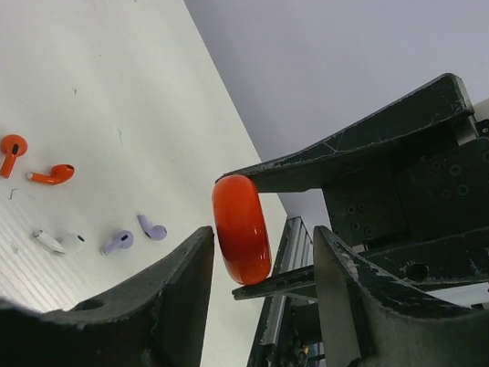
the depth move for the red earbud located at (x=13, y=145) to reach the red disc, relative to the camera, is closer
The red earbud is placed, relative to the red disc, to the left in this shot.
